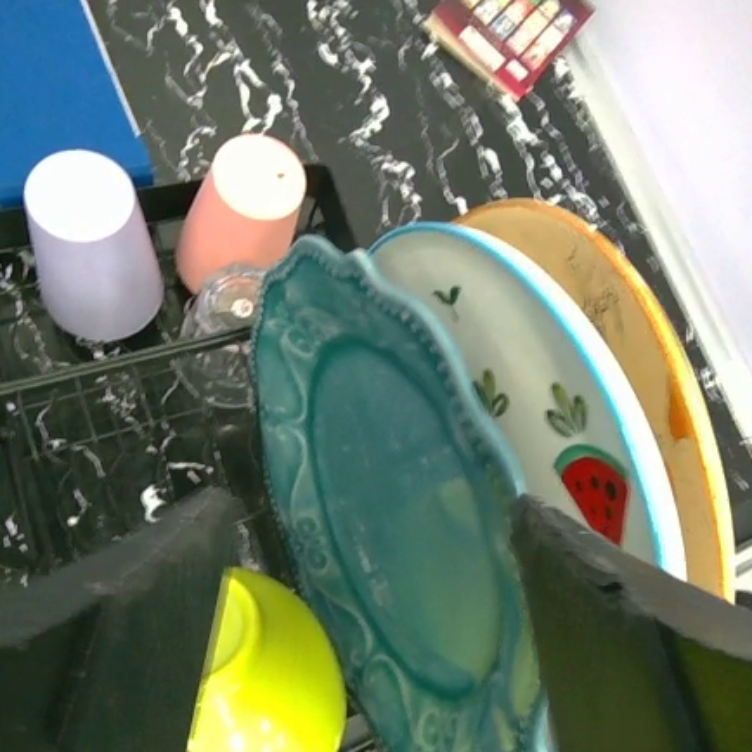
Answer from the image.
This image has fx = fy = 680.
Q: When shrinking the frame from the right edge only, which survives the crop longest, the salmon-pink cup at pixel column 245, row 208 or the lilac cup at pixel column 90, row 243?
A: the lilac cup
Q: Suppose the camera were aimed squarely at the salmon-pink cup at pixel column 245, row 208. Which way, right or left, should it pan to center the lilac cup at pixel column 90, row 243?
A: left
